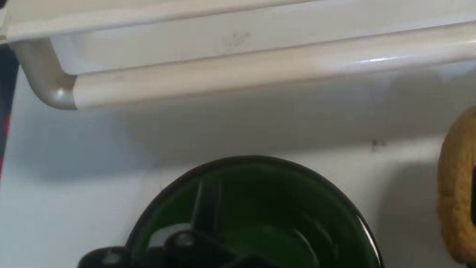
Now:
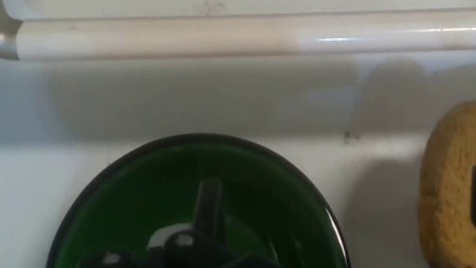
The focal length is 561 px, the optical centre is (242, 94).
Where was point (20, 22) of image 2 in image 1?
[75, 77]
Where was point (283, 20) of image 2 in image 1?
[298, 51]
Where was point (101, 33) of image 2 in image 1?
[143, 79]
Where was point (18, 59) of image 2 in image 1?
[76, 108]
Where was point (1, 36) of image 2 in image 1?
[60, 91]
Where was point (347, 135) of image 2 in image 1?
[374, 143]
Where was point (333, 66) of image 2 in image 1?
[355, 81]
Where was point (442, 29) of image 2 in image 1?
[442, 45]
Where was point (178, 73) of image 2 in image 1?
[213, 101]
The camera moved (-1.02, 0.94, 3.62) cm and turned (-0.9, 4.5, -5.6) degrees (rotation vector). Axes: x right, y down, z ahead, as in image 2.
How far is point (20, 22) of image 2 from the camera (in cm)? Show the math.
Match in image 1: (75, 77)
Lens distortion: small
With the camera's turn undone = (75, 77) rotated by (0.9, -4.5, 5.6) degrees = (29, 49)
Disparity in y = 49 - 22 = 27 px
Pixels from centre = 49 - 94 = -45 px
Depth = (focal length * move down - pixels from centre * move ahead) / disparity = (561 * 0.94 - (-45) * 3.62) / 27 = (527.34 - (-162.9)) / 27 = 690.24 / 27 = 25.6 cm
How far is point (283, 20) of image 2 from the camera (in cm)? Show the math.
Match in image 1: (298, 51)
Lens distortion: small
With the camera's turn undone = (298, 51) rotated by (0.9, -4.5, 5.6) degrees = (258, 46)
Disparity in y = 46 - 20 = 26 px
Pixels from centre = 46 - 94 = -48 px
Depth = (focal length * move down - pixels from centre * move ahead) / disparity = (561 * 0.94 - (-48) * 3.62) / 26 = (527.34 - (-173.76)) / 26 = 701.1 / 26 = 27.0 cm
